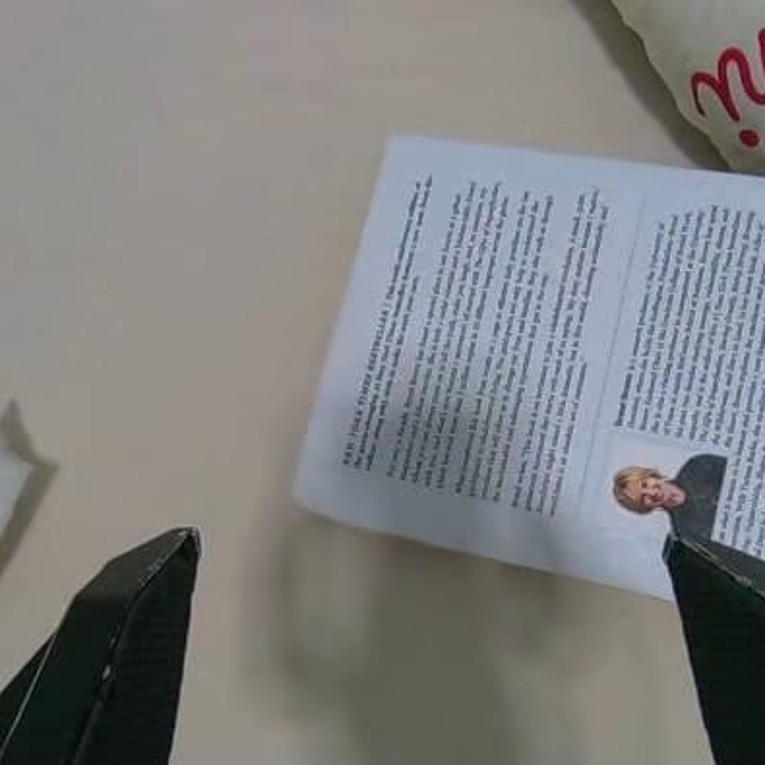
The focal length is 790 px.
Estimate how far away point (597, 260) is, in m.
0.251
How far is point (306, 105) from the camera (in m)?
0.298
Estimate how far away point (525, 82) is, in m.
0.285
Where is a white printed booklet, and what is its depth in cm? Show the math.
Position in the image: (642, 380)
Edge pixels: (609, 583), (673, 168)
Size in pixels = √((673 - 609)² + (583 - 168)²) = 420 px
Physical size ≈ 13.6 cm
Distance from the camera = focal length · physical size / size in pixels = 790 · 13.6 / 420 = 25.6 cm
